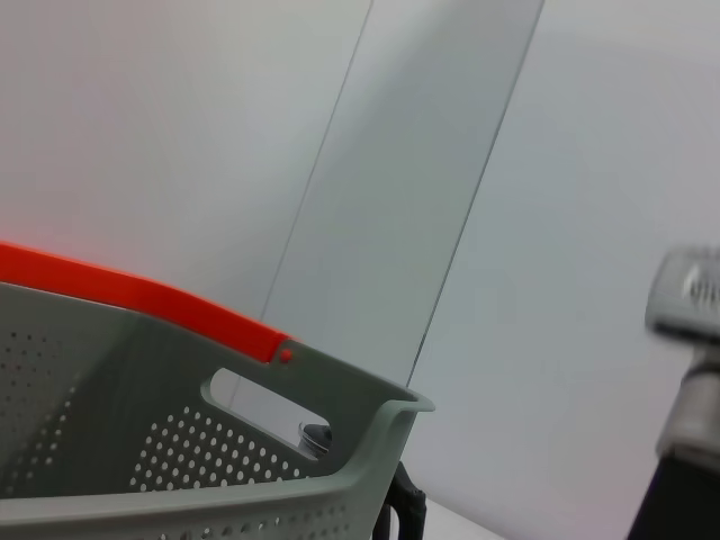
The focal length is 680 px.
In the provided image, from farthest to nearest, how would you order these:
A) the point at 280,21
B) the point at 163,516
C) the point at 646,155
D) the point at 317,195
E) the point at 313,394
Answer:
1. the point at 646,155
2. the point at 317,195
3. the point at 280,21
4. the point at 313,394
5. the point at 163,516

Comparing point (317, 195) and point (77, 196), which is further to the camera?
point (317, 195)

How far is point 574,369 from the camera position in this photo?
87.7cm

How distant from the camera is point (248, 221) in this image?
58.9 cm

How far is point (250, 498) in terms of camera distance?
241mm

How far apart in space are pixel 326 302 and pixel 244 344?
0.265 m

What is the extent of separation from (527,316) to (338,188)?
0.361 meters

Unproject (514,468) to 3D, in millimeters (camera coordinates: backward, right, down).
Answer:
(-897, 210, 252)

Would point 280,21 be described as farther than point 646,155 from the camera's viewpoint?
No

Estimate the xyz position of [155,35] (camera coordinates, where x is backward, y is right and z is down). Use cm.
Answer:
(-46.3, -13.2, -16.1)

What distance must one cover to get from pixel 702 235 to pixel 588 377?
0.715 feet

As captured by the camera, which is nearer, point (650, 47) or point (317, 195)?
point (317, 195)

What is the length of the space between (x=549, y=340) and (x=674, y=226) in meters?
0.204

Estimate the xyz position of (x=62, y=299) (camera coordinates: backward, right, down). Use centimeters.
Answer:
(-44.4, -18.6, 1.6)

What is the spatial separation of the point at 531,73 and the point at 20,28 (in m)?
0.703

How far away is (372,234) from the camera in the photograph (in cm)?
76.0

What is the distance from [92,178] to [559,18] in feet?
2.315

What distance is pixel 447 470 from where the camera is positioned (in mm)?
933

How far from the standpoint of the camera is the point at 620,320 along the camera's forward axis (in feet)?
2.819

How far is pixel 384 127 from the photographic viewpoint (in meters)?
0.715

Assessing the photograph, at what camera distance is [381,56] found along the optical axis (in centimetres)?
67.5

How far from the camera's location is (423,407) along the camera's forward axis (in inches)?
13.68

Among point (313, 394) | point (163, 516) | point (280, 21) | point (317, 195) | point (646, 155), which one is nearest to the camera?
point (163, 516)
